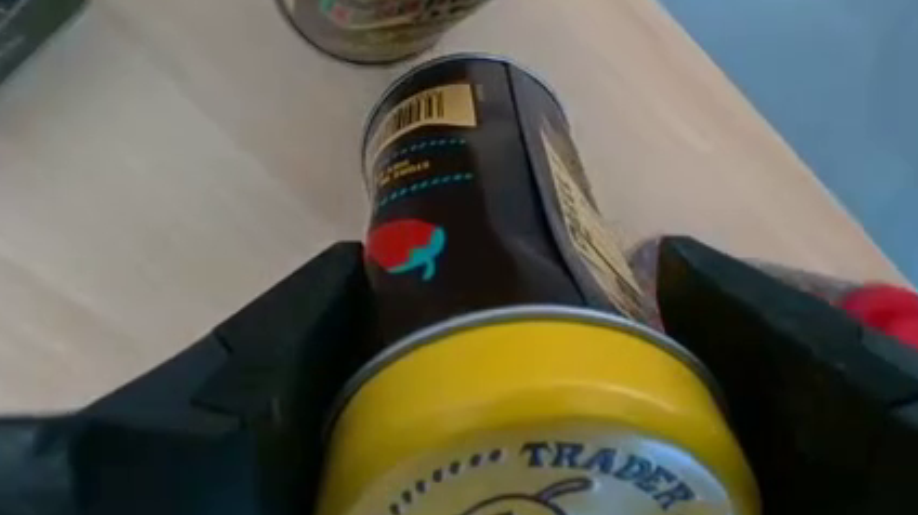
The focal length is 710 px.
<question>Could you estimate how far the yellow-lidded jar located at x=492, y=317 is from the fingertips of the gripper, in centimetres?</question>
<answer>3.9</answer>
